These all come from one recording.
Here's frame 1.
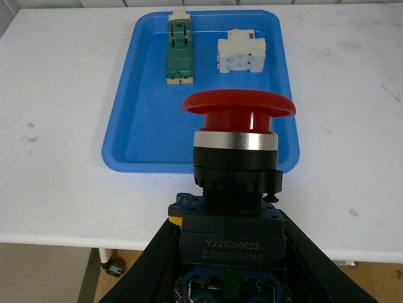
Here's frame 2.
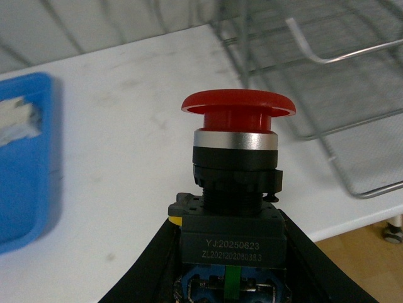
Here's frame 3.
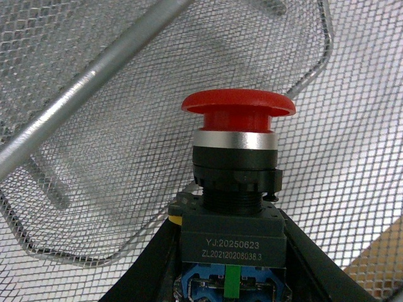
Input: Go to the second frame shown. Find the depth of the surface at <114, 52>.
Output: 528 millimetres
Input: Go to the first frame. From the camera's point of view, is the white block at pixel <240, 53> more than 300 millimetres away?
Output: Yep
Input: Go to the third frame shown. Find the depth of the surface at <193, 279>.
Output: 78 millimetres
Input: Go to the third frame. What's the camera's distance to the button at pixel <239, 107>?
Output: 77 millimetres
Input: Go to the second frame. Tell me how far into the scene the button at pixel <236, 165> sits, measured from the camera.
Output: 76 millimetres
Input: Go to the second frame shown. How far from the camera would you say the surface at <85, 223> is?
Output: 350 millimetres
